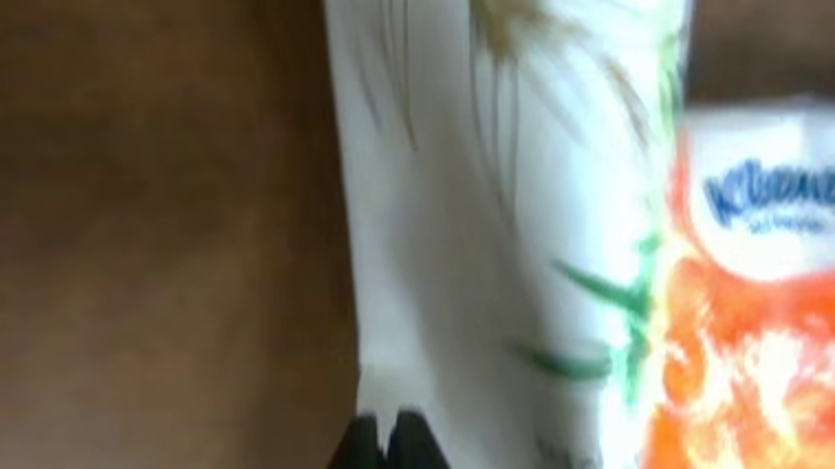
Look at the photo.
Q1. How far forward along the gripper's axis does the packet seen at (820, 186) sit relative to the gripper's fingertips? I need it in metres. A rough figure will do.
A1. 0.03 metres

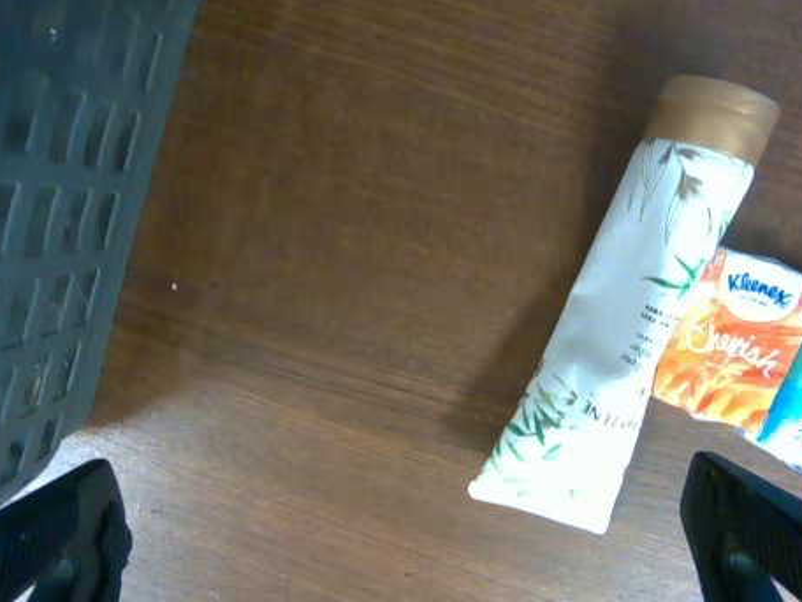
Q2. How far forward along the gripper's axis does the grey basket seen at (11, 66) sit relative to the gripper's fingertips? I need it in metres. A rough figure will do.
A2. 0.11 metres

